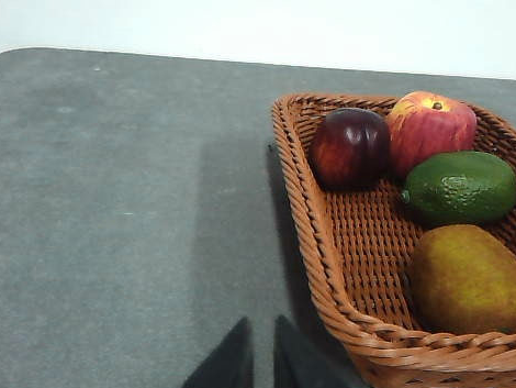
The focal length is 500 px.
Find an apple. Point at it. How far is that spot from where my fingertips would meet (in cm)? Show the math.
Where the fingertips would meet: pixel (267, 331), depth ≈ 12.3 cm
Apple: pixel (429, 123), depth ≈ 37.2 cm
Ahead = object depth − fingertip depth = 37.2 − 12.3 = 24.9 cm
Right of the fingertips ≈ 12.3 cm
Down from the fingertips ≈ -9.5 cm
Total distance = √(ahead² + right² + down²) = √(24.9² + 12.3² + (-9.5)²) = 29.4 cm
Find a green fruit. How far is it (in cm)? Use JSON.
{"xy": [464, 186], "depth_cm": 33.6}
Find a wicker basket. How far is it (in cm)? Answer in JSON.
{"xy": [357, 237], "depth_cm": 34.8}
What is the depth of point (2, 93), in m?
0.532
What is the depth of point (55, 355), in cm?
25.3
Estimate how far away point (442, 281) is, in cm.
26.3
